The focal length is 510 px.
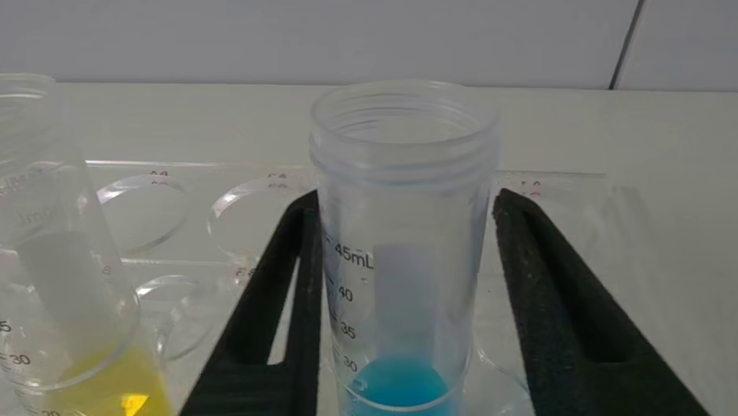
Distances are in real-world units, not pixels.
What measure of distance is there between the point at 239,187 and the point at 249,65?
104 millimetres

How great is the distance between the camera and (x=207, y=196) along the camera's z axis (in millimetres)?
253

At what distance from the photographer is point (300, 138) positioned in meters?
0.286

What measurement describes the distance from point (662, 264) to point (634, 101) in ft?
0.424

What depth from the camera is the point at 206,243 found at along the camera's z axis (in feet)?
0.757

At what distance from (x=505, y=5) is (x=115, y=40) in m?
0.237

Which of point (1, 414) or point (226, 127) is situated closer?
point (1, 414)

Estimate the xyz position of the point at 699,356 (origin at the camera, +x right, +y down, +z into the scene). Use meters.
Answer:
(0.124, 0.056, 0.186)

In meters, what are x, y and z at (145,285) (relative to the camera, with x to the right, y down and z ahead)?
(-0.094, 0.033, 0.212)

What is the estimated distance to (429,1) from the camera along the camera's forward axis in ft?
0.948

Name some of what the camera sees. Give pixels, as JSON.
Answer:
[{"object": "yellow tube", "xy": [71, 316]}]

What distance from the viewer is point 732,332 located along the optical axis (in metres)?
0.192

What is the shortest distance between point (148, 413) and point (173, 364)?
4.8cm

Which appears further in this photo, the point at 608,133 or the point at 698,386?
the point at 608,133

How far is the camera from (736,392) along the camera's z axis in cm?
17.5

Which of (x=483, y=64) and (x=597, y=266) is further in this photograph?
(x=483, y=64)

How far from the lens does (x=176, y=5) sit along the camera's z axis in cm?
30.0

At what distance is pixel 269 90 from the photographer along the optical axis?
0.322 metres
